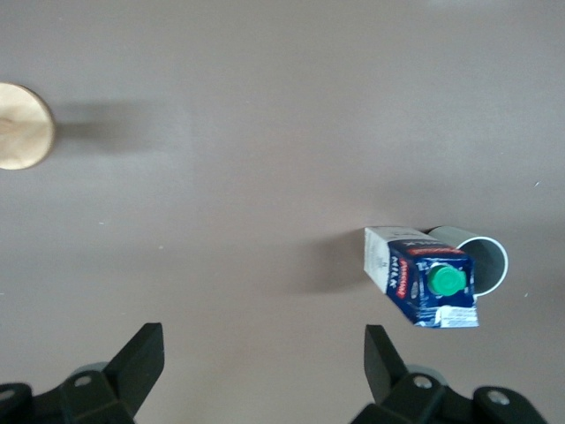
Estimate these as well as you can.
How far into the scene is the spot at pixel x=359, y=340, counting from the camera? Answer: Approximately 23 inches
Does the gap between the lens and the spot at pixel x=145, y=103 exceed 50 inches? (yes/no) Answer: No
Could you estimate how far the spot at pixel x=123, y=333 is from the camera? Answer: Approximately 22 inches
What's the range from the camera to the spot at pixel x=413, y=53? Answer: Approximately 20 inches
What distance separates the spot at pixel x=521, y=335 from the camera? Answer: Approximately 23 inches
